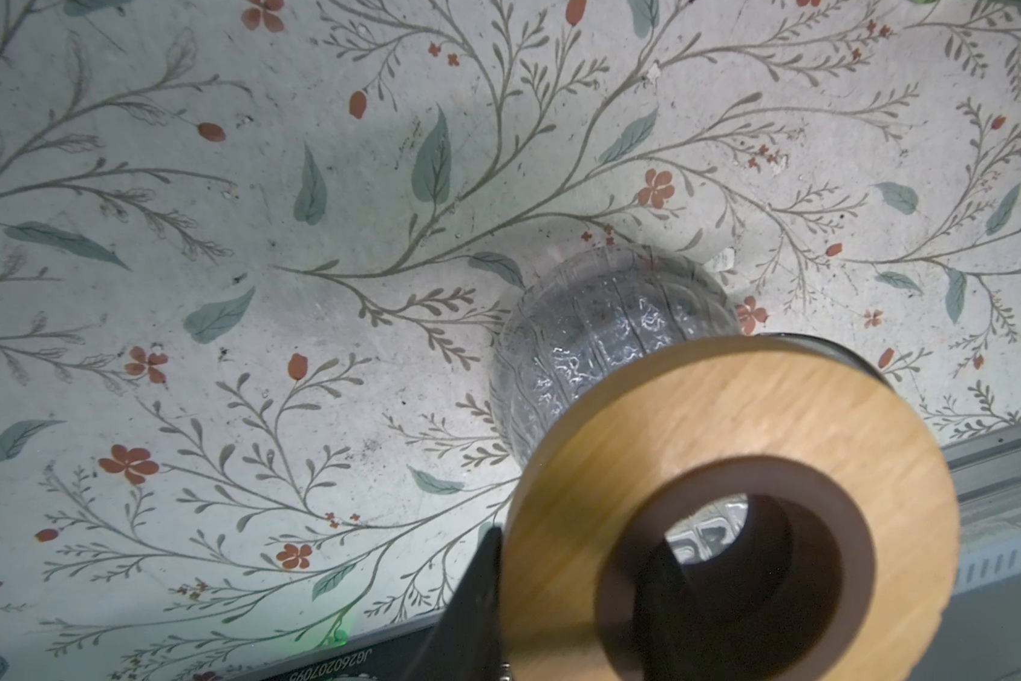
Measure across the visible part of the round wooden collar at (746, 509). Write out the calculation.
True size ≈ 9.3 cm
Edges: (510, 509), (957, 509)
Size in the image = 957 − 510 = 447 px
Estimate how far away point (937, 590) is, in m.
0.089
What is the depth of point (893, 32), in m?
0.165
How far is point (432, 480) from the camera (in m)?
0.198
